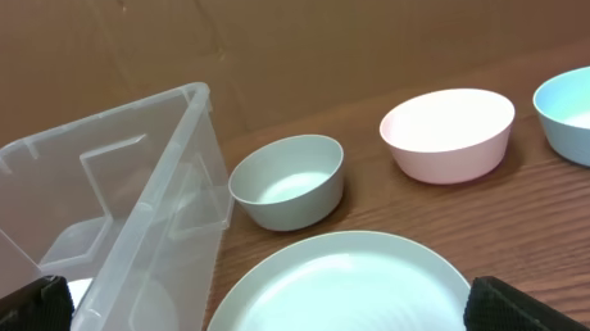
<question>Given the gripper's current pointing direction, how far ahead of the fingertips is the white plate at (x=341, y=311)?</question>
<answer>6.1 inches</answer>
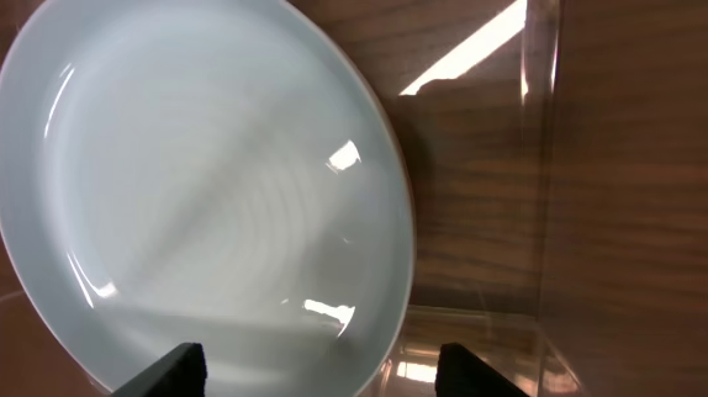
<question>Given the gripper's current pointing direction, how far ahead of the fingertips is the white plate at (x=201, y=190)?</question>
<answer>3.7 inches</answer>
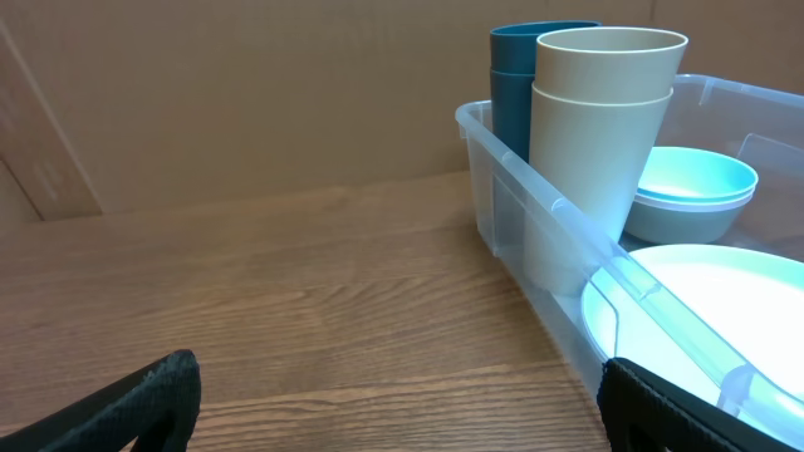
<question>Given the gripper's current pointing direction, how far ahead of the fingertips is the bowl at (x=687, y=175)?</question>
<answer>13.1 inches</answer>
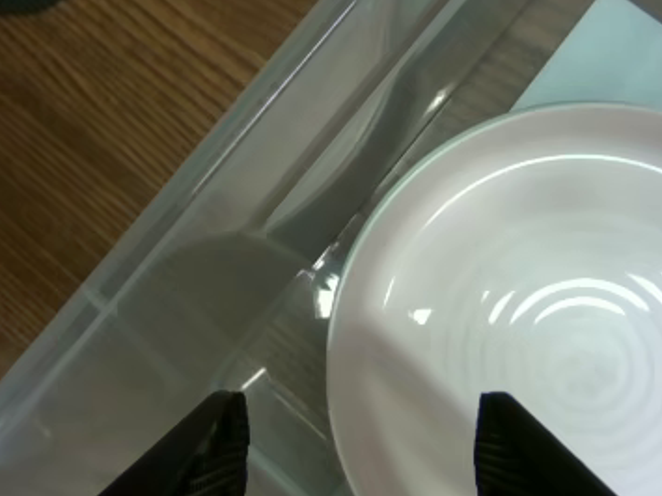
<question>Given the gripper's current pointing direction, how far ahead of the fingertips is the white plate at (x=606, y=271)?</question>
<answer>5.0 inches</answer>
